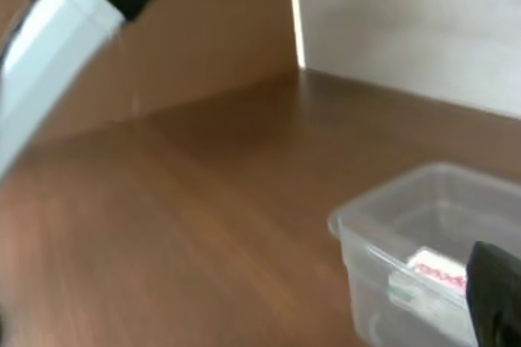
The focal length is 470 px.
Along the gripper's forward direction, how far do the fingertips have left to the container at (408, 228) in mm? Just the number.
240
Lateral offset, tool tip to the container in mm? Just the number. Positive means right.
+167
